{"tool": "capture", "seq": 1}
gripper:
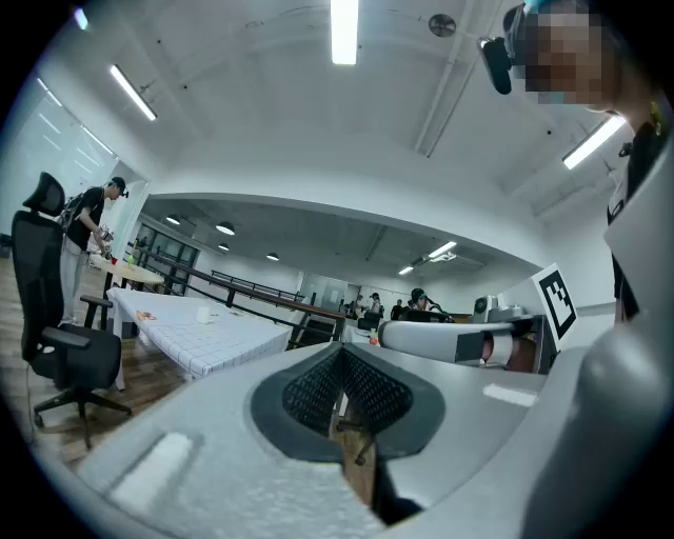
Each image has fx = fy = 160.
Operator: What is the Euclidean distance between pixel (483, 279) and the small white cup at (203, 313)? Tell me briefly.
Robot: Just about 5.40 meters.
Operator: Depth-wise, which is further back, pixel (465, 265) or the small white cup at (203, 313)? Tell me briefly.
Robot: It's pixel (465, 265).
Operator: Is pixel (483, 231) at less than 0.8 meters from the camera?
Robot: no
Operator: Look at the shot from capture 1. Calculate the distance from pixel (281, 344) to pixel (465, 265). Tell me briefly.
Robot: approx 5.32 meters
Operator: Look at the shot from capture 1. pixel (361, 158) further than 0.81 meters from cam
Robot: yes
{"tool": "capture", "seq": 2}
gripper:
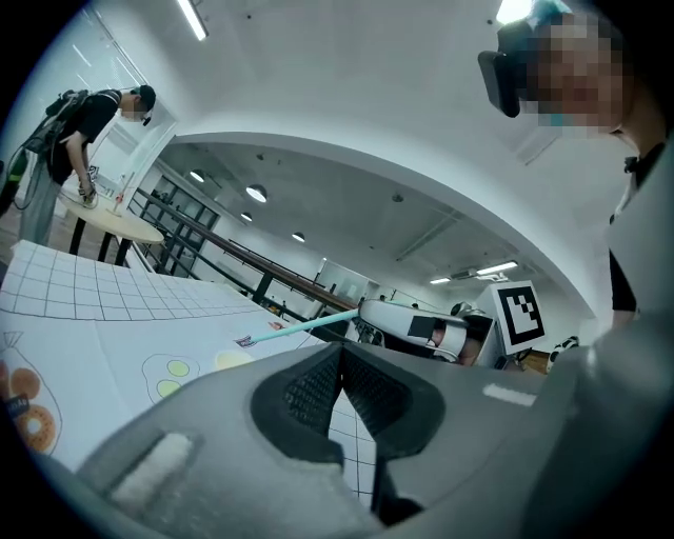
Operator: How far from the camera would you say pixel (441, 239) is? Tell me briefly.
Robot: About 3.54 meters.
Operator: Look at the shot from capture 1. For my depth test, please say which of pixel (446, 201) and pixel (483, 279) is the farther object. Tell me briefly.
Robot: Pixel (483, 279) is farther.
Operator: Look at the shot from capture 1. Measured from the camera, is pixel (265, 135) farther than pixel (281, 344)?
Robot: yes
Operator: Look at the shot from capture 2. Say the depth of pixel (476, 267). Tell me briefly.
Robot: It's about 3.75 meters away.
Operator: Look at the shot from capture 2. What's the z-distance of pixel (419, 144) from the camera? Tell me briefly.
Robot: Pixel (419, 144) sits about 1.19 meters away.
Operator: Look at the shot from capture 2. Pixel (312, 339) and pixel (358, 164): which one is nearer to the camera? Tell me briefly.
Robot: Pretty sure it's pixel (312, 339).
